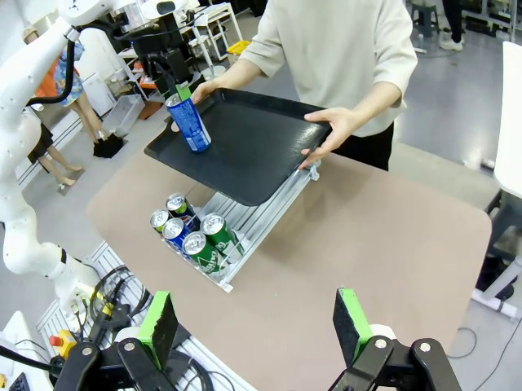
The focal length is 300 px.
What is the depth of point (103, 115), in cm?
355.4
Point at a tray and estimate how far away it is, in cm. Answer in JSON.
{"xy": [259, 132], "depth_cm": 63.1}
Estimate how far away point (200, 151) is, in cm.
64.9
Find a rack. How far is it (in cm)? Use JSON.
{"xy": [253, 223], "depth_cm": 72.8}
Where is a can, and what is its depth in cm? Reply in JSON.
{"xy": [183, 113], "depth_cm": 55.8}
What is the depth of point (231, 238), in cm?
60.8
